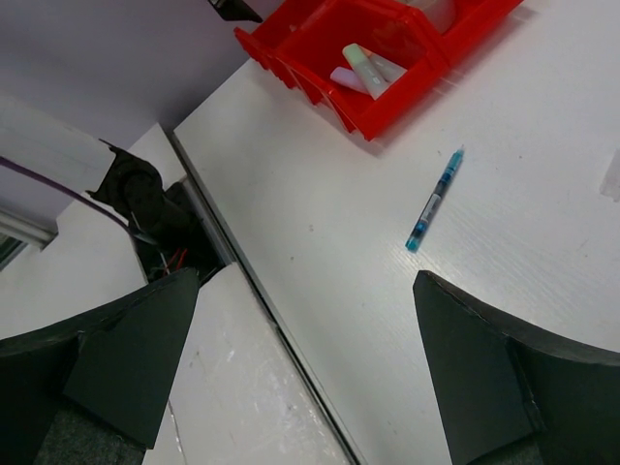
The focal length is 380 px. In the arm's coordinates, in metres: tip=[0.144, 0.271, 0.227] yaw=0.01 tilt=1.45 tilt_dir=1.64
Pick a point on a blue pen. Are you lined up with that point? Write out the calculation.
Blue pen: at (417, 236)
Where the gripper would land if lowered straight down: (433, 376)
Offset right in the picture ≈ 0.005 m (measured in the arm's xy plane; from this camera angle, the point appears left of the landing spot)
Offset up in the picture ≈ 0.125 m
Picture right, in the arm's axes = (cos(yaw), sin(yaw)) = (cos(0.01), sin(0.01)) = (1.000, 0.010)
Picture up, in the arm's axes = (-sin(yaw), cos(yaw)) = (-0.010, 1.000)
Move = offset right · picture right + offset up · picture up = 0.005 · (1.000, 0.010) + 0.125 · (-0.010, 1.000) = (0.004, 0.125) m
Goal = tip + move = (0.144, 0.271) + (0.004, 0.125) = (0.148, 0.396) m
Distance to move = √(0.004² + 0.125²) = 0.125 m
Lined up (within 0.02 m)? 0.125 ≥ 0.02, so no
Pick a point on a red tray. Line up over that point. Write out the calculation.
Red tray: at (300, 43)
Where the gripper would land if lowered straight down: (433, 376)
Offset right in the picture ≈ -0.086 m
Offset up in the picture ≈ 0.400 m
Picture right, in the arm's axes = (cos(yaw), sin(yaw)) = (cos(0.01), sin(0.01)) = (1.000, 0.010)
Picture up, in the arm's axes = (-sin(yaw), cos(yaw)) = (-0.010, 1.000)
Move = offset right · picture right + offset up · picture up = -0.086 · (1.000, 0.010) + 0.400 · (-0.010, 1.000) = (-0.090, 0.399) m
Goal = tip + move = (0.144, 0.271) + (-0.090, 0.399) = (0.054, 0.670) m
Distance to move = √((-0.090)² + 0.399²) = 0.409 m
Lined up before the move (within 0.02 m)? 0.409 ≥ 0.02, so no
